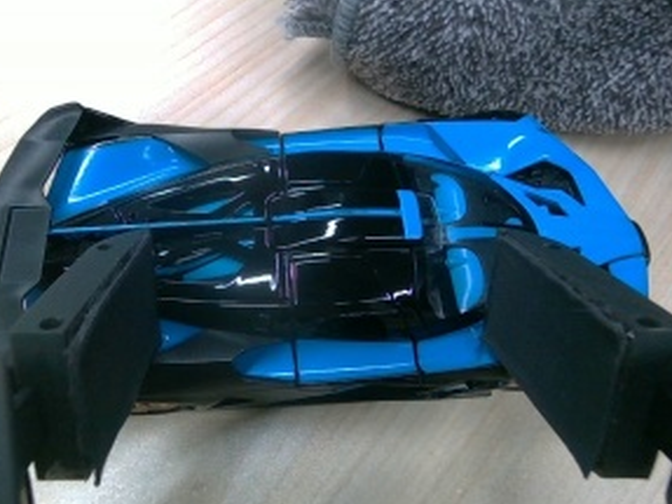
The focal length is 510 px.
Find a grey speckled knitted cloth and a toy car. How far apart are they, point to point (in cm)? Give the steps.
Grey speckled knitted cloth: at (535, 31), depth: about 13.7 cm
Toy car: at (324, 228), depth: about 11.4 cm
Gap in the image plane: about 8.0 cm
Depth gap = 13.7 - 11.4 = 2.3 cm
Distance = sqrt(gap in the image plane^2 + depth gap^2) = sqrt(8.0^2 + 2.3^2) = 8.3 cm
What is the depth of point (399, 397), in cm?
11.4
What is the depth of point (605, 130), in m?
0.154
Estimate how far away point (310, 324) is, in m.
0.107
